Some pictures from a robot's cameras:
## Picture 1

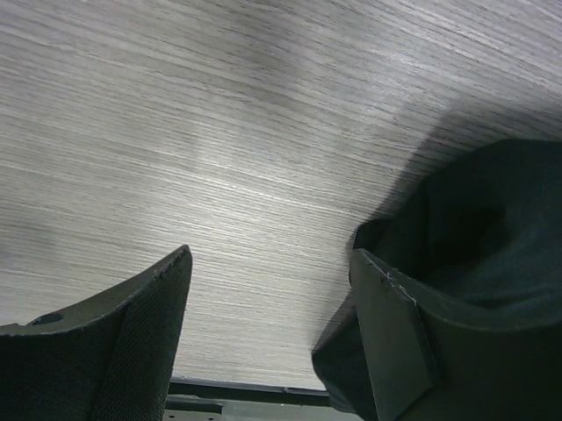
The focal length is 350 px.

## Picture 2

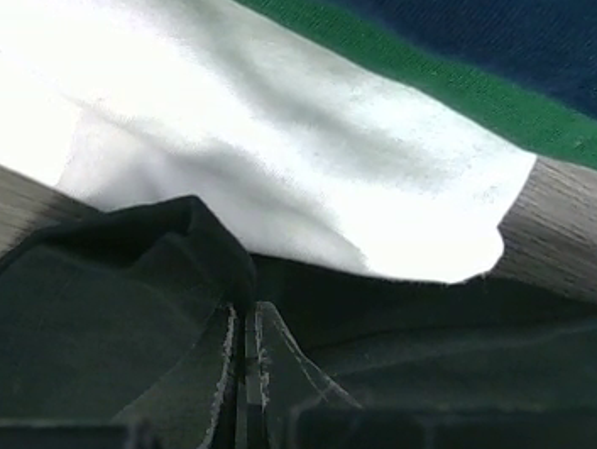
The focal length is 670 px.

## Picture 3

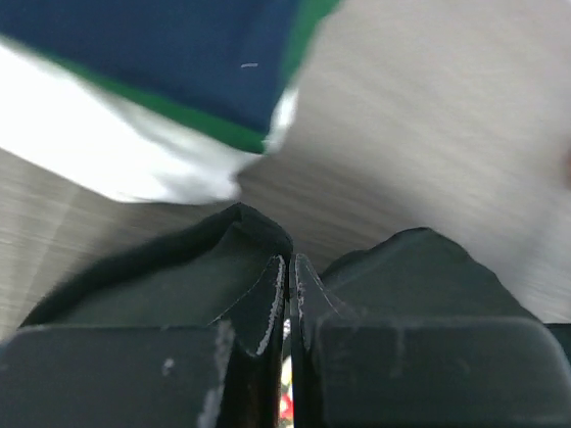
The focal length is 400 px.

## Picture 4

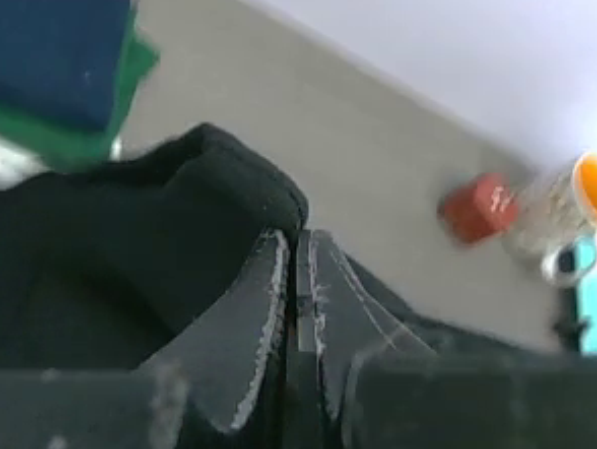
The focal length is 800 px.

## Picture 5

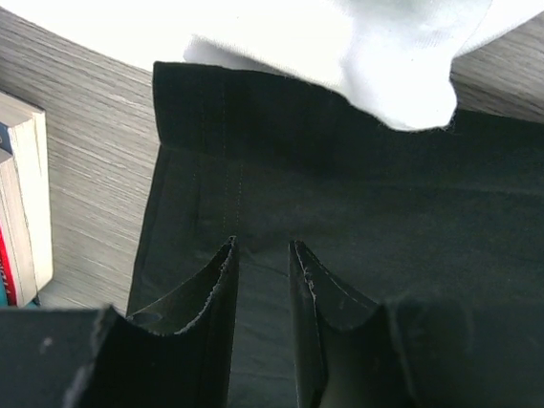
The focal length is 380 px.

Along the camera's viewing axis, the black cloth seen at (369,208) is 173 mm out.
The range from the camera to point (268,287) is 222 mm.
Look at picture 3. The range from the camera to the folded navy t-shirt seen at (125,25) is 214 mm.
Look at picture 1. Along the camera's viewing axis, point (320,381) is 325 mm out.
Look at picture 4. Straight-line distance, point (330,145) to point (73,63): 312 mm.
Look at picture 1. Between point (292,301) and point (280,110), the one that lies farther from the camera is point (292,301).
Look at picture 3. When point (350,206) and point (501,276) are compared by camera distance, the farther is point (501,276).
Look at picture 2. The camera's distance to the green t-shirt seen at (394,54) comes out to 123 mm.
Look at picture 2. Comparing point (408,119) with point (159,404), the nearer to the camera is point (159,404).
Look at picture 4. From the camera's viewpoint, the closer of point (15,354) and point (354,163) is point (15,354).
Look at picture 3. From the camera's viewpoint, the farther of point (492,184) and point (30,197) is point (492,184).
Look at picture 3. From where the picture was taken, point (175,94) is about 229 mm away.
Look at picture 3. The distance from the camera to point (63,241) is 315 mm.
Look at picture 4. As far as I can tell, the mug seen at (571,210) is 857 mm from the camera.
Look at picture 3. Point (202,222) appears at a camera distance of 348 mm.
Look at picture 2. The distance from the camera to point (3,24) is 131 mm.
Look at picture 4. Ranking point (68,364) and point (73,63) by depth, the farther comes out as point (73,63).
